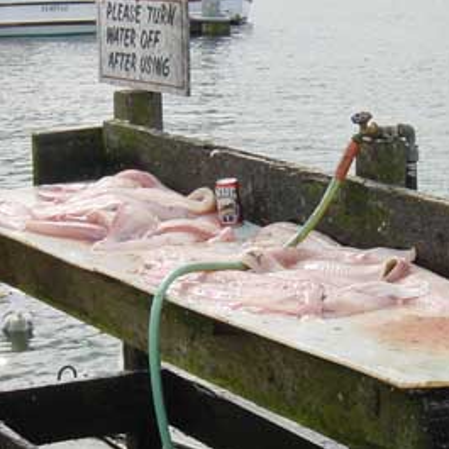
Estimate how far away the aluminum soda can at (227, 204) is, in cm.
512.9
